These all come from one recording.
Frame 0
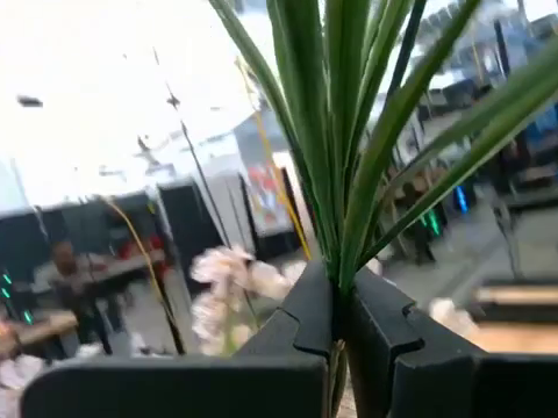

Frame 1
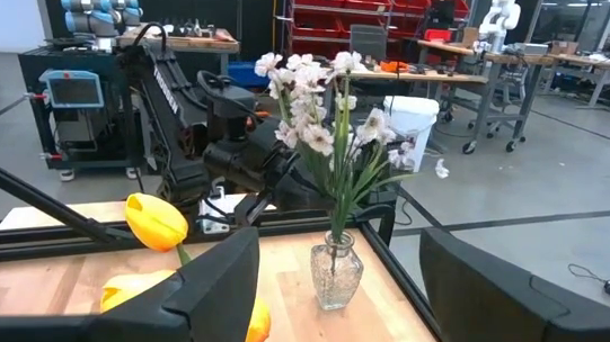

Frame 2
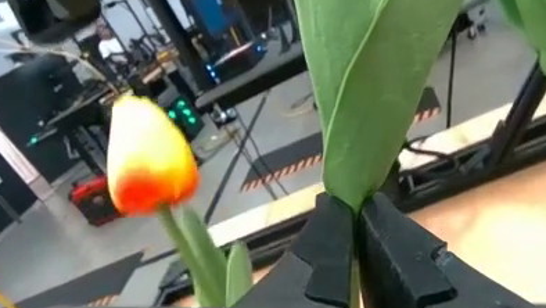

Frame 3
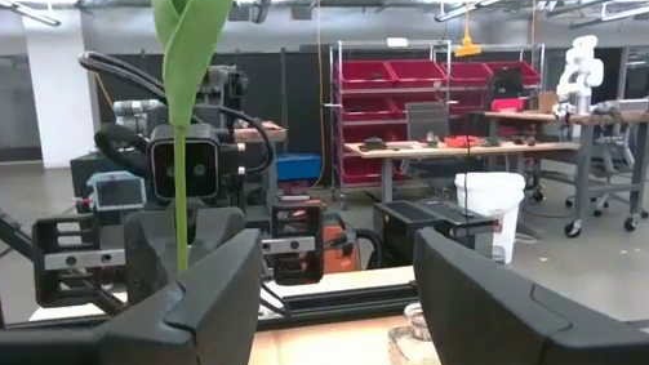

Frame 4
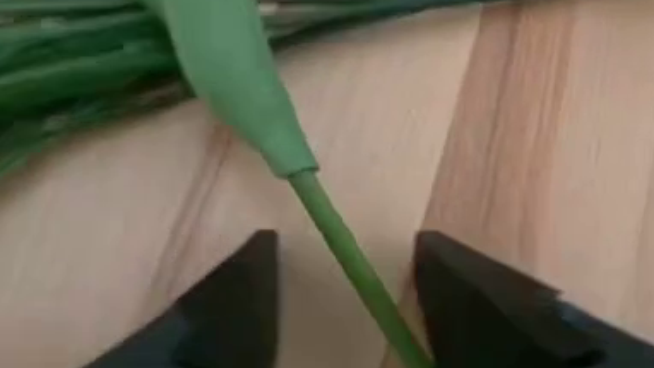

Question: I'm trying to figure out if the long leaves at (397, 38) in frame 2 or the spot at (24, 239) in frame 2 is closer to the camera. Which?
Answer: The long leaves at (397, 38) in frame 2.

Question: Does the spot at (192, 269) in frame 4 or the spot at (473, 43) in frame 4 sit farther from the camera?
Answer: The spot at (473, 43) in frame 4.

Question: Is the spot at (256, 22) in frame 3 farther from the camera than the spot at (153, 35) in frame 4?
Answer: Yep.

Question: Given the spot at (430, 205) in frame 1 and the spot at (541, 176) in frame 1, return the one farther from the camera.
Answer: The spot at (541, 176) in frame 1.

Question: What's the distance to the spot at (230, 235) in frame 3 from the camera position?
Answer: Approx. 25 centimetres.

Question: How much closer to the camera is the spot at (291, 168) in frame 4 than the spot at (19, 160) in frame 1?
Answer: 268 centimetres.

